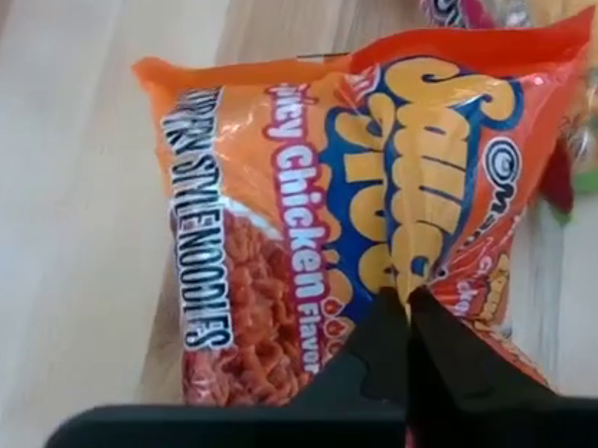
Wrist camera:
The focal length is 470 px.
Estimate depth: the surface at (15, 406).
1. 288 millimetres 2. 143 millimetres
2.
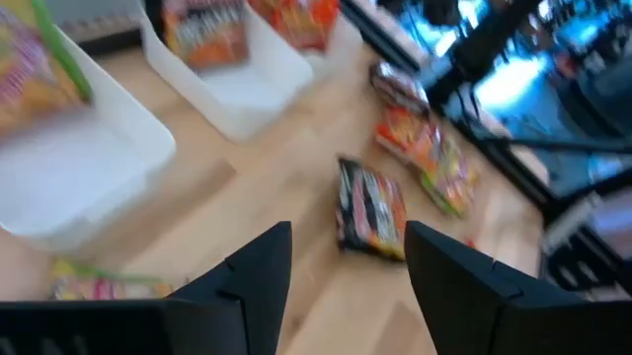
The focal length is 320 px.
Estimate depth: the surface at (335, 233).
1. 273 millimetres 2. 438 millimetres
2.
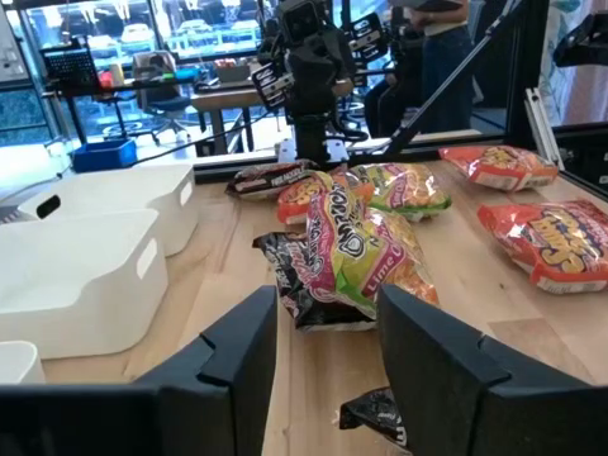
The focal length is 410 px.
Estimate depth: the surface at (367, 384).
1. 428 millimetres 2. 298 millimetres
2.
